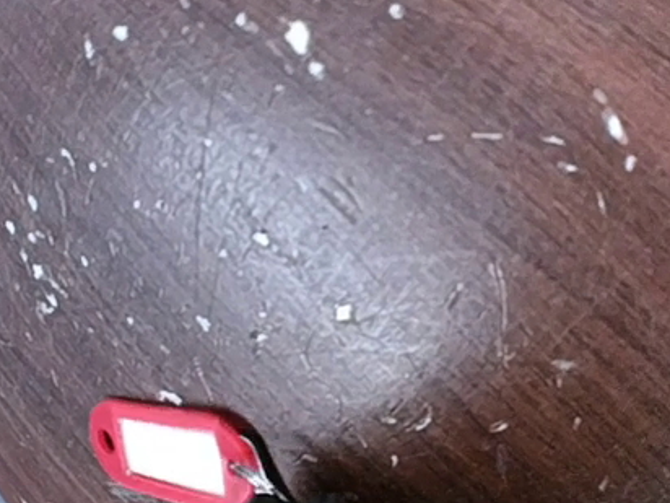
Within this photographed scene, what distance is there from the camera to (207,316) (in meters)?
0.101

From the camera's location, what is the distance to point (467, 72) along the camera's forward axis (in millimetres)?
74

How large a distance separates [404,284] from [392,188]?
0.048 ft

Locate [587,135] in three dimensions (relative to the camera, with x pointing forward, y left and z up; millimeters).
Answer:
(69, -35, 15)

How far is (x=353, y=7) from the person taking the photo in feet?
0.256

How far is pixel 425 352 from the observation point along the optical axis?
0.277 ft

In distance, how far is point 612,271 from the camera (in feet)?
0.232

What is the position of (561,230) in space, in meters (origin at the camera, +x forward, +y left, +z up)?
(0.073, -0.032, 0.003)

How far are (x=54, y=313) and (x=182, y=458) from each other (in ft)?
0.156

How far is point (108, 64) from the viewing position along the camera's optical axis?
3.93 inches

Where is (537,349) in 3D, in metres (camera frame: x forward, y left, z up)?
(0.077, -0.030, -0.014)

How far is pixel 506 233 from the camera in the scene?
7.6 cm

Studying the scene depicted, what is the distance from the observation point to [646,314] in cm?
7.0

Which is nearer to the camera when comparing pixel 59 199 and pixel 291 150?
pixel 291 150

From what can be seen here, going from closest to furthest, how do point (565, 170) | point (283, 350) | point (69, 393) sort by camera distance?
1. point (565, 170)
2. point (283, 350)
3. point (69, 393)

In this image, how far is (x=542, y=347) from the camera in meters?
0.077

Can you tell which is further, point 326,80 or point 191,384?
point 191,384

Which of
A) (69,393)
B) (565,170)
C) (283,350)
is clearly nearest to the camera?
(565,170)

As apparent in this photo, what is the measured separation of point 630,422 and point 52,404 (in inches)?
5.22

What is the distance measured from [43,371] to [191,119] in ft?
0.272

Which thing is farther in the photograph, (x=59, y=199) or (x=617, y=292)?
(x=59, y=199)

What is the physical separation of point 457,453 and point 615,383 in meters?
0.028

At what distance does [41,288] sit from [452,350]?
9.8cm
